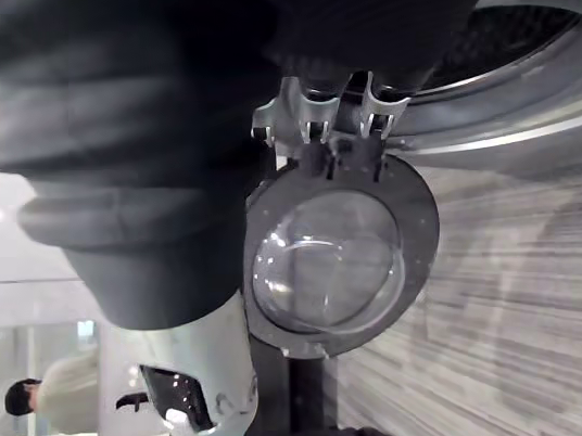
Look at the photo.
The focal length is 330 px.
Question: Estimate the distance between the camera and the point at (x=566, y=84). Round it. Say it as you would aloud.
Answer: Forty centimetres.

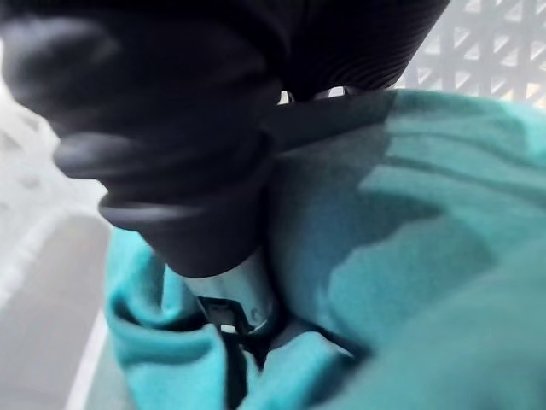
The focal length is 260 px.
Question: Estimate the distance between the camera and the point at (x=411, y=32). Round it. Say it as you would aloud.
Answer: Seven centimetres.

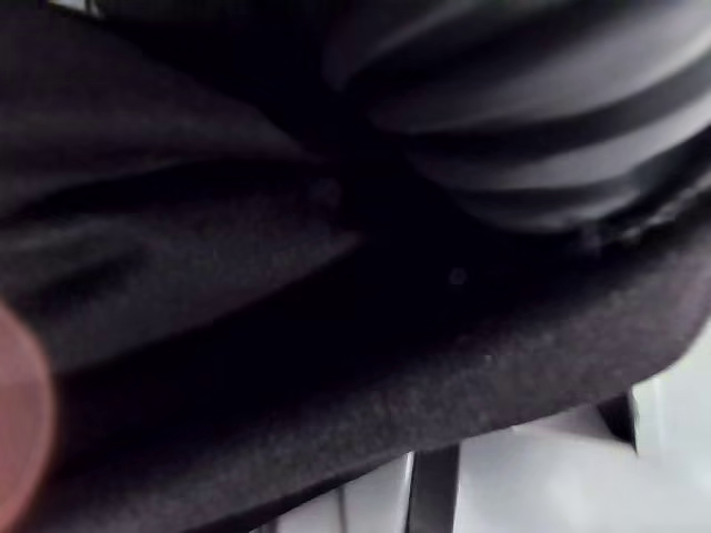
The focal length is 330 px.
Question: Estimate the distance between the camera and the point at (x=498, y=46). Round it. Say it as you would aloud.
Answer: Seven centimetres.

